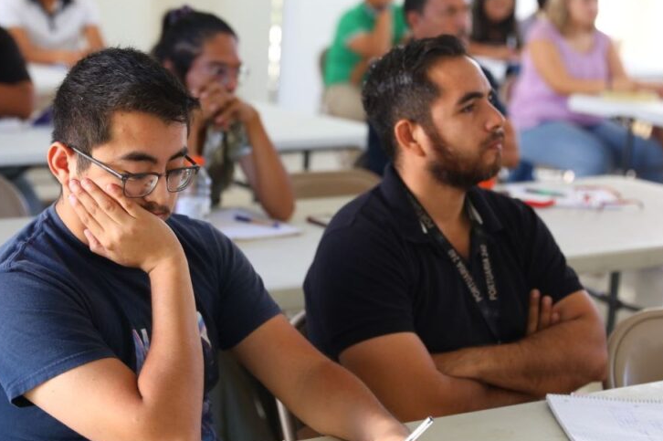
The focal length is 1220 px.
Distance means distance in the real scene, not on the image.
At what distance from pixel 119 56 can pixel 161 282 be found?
0.35m

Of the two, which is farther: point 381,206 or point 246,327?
point 381,206

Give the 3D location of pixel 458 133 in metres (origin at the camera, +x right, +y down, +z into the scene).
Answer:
(0.27, -0.18, 2.56)

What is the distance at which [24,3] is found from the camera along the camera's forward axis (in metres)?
6.50

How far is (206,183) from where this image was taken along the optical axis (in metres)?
3.15

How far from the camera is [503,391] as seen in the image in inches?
93.7

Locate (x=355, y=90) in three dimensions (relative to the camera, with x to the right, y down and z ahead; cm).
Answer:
(13, -71, 672)

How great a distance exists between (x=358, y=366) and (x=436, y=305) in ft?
0.73

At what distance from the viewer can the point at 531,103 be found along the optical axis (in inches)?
237

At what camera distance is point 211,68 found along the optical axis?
3247 millimetres

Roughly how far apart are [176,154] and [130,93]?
0.11m

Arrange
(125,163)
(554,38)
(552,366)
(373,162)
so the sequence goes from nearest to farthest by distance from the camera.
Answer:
1. (125,163)
2. (552,366)
3. (373,162)
4. (554,38)

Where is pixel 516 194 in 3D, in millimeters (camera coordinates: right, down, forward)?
(576, -83, 3829)

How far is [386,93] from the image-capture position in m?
2.63

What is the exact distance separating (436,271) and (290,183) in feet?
3.63

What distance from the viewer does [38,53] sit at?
6.51 metres

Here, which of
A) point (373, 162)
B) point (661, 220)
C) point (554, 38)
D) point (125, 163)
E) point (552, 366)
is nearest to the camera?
point (125, 163)

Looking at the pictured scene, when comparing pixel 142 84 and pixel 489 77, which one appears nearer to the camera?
pixel 142 84

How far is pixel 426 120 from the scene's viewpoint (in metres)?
2.57

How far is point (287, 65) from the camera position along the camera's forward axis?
371 inches

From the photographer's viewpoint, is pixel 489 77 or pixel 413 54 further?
pixel 489 77

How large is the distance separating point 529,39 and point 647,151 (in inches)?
31.1

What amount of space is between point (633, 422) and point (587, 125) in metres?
4.30
